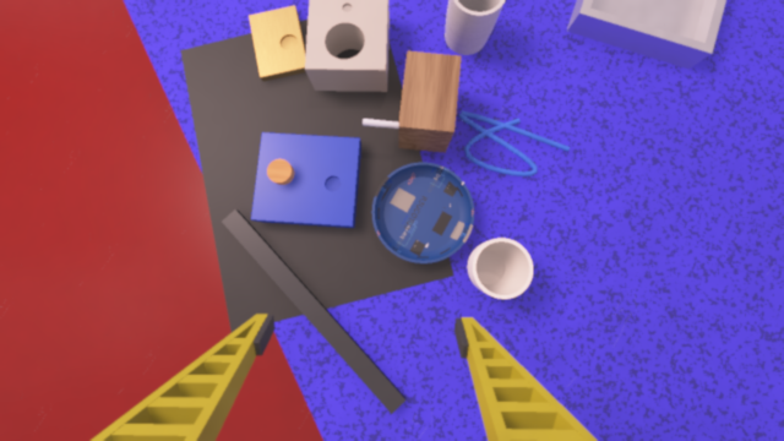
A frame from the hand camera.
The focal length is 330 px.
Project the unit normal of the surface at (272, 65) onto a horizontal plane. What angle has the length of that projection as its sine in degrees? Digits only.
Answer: 0
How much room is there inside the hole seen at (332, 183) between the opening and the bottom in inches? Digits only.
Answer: 0.2
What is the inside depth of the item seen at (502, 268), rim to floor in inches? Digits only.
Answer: 1.7
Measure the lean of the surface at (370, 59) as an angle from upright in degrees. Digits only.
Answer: 90
